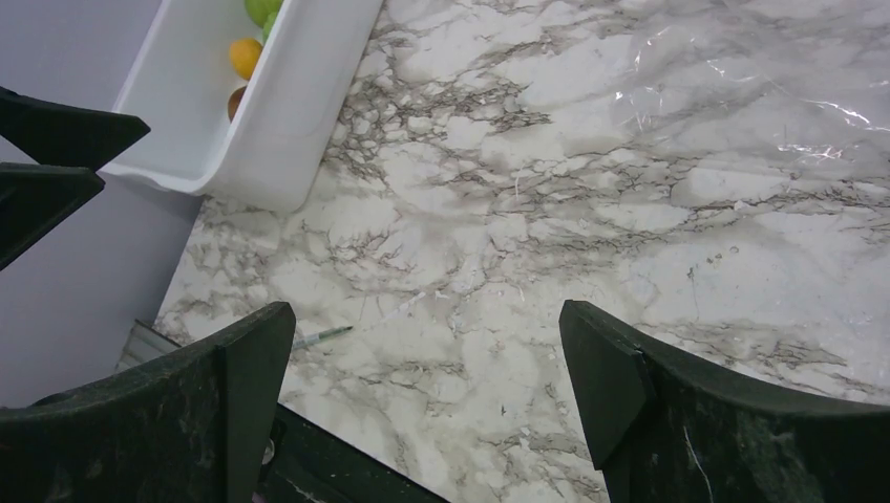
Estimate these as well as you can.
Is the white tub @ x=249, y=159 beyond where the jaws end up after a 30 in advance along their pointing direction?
no
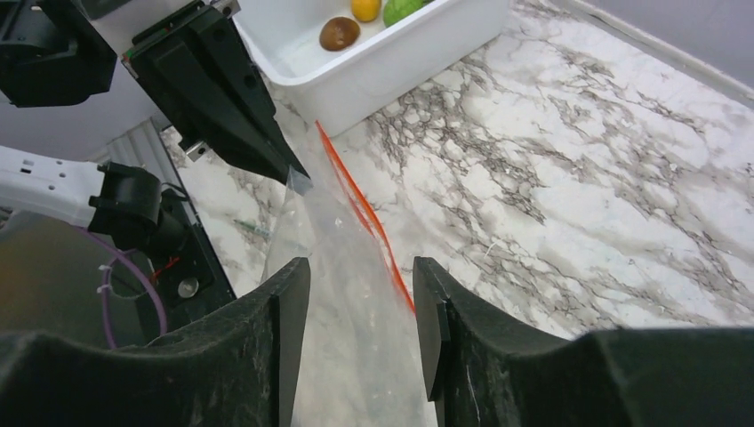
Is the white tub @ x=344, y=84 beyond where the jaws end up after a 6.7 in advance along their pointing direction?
yes
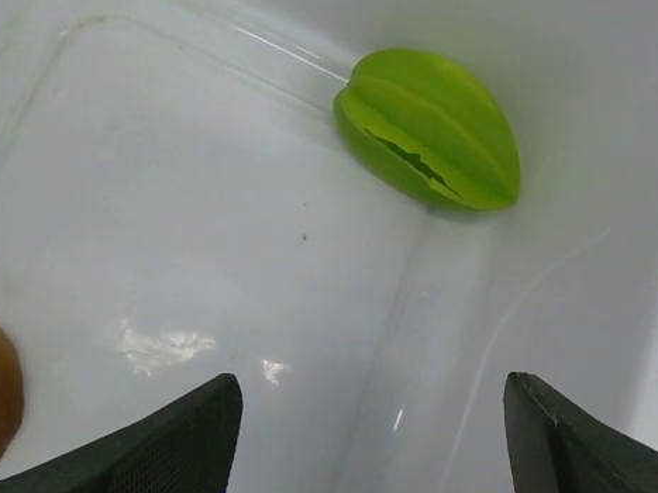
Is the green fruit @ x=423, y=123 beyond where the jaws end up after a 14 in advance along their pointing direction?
no
